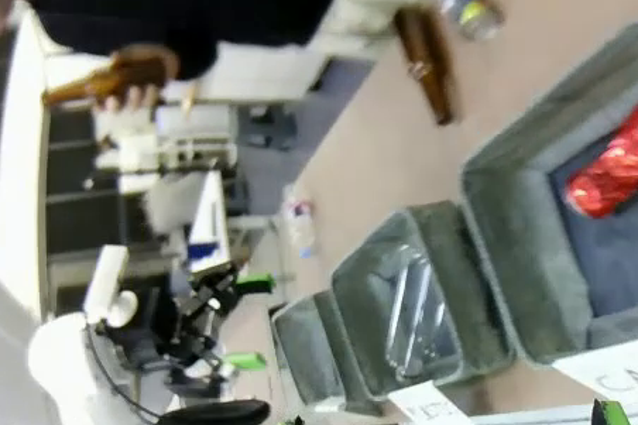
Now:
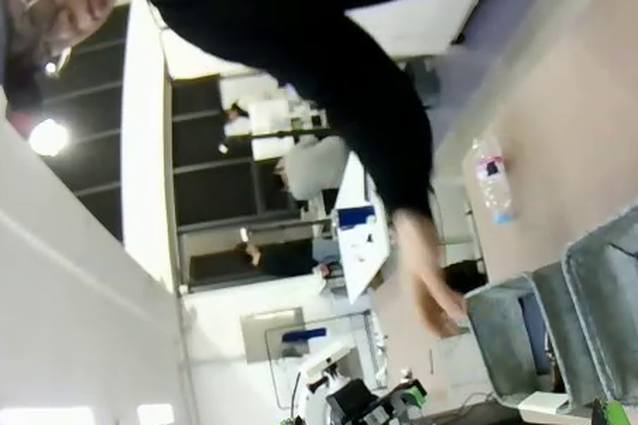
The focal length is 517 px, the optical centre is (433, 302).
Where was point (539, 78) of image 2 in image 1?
[335, 136]
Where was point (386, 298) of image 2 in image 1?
[232, 329]
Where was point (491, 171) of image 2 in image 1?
[298, 213]
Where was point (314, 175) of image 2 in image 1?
[175, 210]
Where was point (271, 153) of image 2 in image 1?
[137, 187]
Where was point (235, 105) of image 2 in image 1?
[107, 137]
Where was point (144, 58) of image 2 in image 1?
[27, 85]
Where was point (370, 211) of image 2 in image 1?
[216, 245]
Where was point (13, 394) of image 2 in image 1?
out of view
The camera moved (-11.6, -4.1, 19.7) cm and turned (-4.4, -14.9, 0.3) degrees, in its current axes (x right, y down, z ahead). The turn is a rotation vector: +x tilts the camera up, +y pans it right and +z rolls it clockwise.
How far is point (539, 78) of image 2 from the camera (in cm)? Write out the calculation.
Match in image 1: (335, 136)
Lens distortion: too large to triangulate
Estimated depth ~ 78.4 cm
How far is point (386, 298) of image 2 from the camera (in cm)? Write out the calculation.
Match in image 1: (232, 329)
Lens distortion: too large to triangulate
Estimated depth ~ 246.4 cm
